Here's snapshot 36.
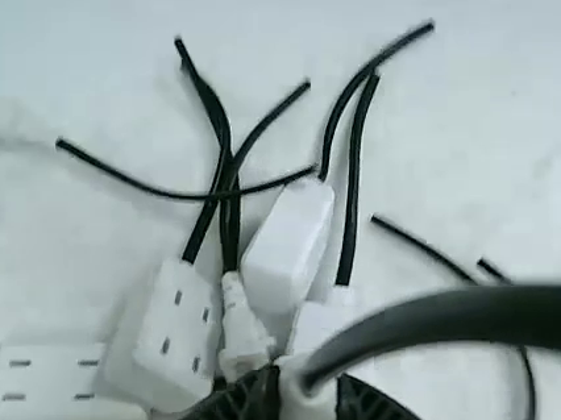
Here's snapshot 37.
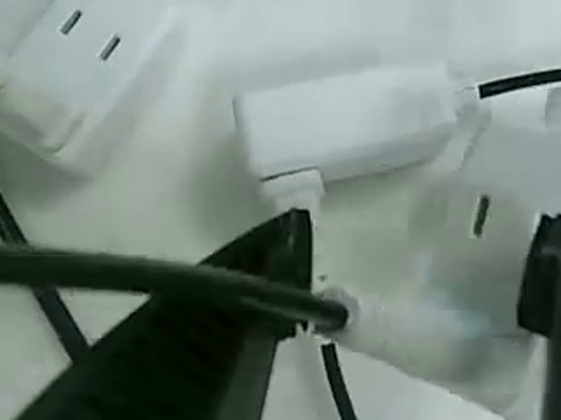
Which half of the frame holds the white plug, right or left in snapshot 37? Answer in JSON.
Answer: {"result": "left"}
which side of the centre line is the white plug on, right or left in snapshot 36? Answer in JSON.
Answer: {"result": "left"}
